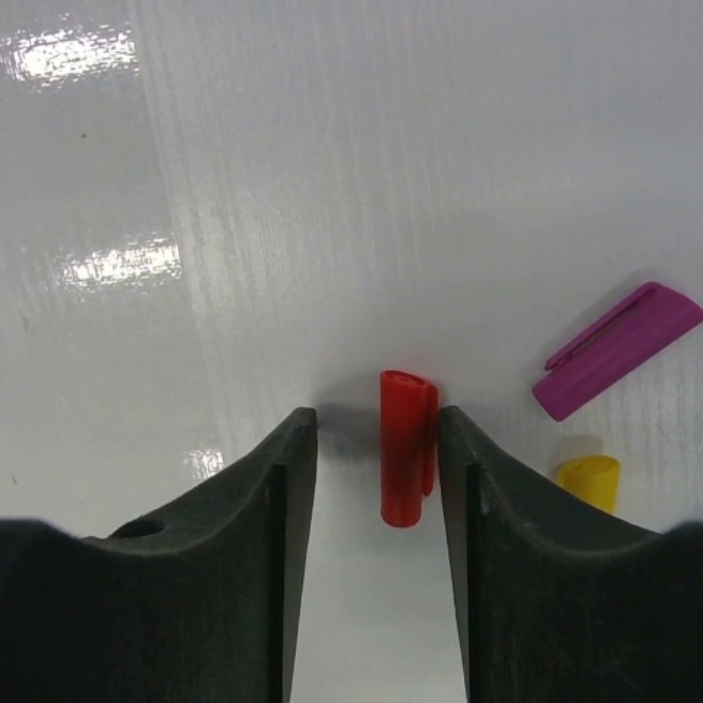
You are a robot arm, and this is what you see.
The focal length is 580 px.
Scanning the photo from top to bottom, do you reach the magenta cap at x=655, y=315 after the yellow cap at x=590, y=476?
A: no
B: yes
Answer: A
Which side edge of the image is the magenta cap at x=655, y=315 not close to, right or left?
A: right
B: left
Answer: B
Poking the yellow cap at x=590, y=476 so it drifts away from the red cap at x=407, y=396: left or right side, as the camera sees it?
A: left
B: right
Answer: A
